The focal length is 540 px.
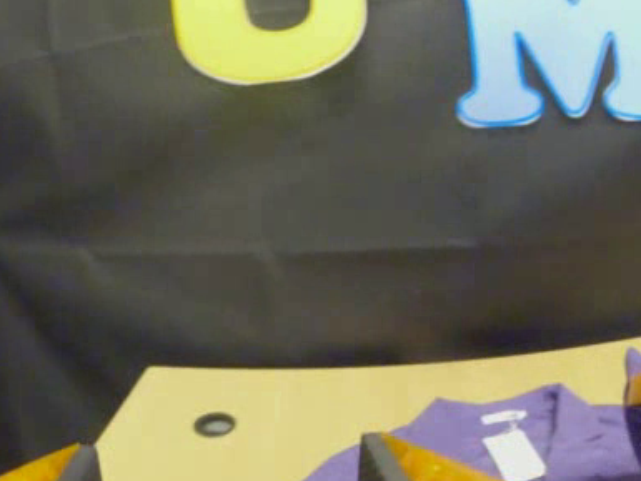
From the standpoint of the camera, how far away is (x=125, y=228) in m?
0.871

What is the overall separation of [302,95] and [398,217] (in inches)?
9.65

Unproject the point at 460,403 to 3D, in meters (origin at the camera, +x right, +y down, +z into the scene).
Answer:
(0.184, 0.234, 0.636)

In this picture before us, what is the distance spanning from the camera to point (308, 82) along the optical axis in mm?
749

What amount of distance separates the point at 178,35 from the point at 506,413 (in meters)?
0.787

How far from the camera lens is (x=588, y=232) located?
718 mm

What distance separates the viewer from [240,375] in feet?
2.579

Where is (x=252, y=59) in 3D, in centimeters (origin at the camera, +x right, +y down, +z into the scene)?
(-9.7, -31.4, 76.5)

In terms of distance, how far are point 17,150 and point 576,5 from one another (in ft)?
3.337

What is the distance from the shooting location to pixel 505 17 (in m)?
0.668

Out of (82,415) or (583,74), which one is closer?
(583,74)

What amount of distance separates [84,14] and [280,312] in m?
0.684

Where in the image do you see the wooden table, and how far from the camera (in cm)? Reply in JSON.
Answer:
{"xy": [188, 480], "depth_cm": 54.0}

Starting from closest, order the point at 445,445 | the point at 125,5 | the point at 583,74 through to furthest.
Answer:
the point at 445,445, the point at 583,74, the point at 125,5

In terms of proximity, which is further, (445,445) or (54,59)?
(54,59)

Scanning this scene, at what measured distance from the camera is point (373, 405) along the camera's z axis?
2.241 ft

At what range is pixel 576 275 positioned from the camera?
740 millimetres

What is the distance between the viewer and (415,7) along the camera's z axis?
0.695 metres
